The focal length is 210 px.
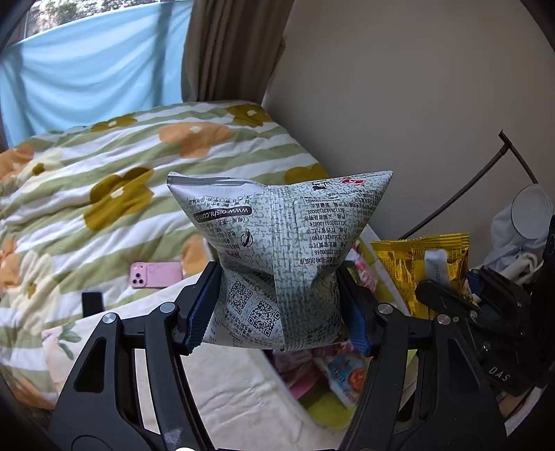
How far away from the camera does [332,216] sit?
8.9 cm

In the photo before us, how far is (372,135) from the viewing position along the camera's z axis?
0.808 m

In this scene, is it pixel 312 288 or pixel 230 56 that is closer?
pixel 312 288

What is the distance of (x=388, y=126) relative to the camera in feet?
2.405

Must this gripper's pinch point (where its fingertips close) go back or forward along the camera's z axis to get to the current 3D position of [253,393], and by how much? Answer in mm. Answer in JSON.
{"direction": "forward", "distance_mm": 112}

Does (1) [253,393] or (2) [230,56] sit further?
(2) [230,56]

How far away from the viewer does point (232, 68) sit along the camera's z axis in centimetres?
107.9

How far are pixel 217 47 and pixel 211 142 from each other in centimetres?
60.6

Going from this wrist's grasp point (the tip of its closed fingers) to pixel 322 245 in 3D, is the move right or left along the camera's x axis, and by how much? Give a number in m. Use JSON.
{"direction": "right", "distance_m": 0.018}

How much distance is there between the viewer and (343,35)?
27.29 inches

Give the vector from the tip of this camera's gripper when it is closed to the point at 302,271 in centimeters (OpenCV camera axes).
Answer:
(1.0, -1.1, -4.7)

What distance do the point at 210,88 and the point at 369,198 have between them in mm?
1301

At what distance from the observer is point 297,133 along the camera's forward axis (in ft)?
3.826

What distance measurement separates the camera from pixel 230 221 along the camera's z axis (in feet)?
0.294

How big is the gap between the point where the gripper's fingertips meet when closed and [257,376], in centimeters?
26.3

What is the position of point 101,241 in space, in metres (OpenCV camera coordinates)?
(-0.503, 0.082, 0.452)

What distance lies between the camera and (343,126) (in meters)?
0.910

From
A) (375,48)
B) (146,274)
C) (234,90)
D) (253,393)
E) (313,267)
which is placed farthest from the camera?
(234,90)

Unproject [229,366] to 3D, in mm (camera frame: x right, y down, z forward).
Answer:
(-75, 241, 264)

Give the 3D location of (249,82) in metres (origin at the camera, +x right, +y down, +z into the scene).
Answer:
(-0.184, -0.838, 1.190)

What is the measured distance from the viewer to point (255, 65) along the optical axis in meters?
1.105

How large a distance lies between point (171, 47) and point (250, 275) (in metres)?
1.357

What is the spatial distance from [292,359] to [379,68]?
962mm

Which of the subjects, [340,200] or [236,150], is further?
[236,150]

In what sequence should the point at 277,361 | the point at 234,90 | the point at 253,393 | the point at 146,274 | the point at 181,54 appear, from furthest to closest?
the point at 234,90, the point at 181,54, the point at 146,274, the point at 253,393, the point at 277,361

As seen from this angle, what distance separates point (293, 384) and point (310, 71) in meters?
1.209

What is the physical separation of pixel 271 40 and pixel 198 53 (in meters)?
0.440
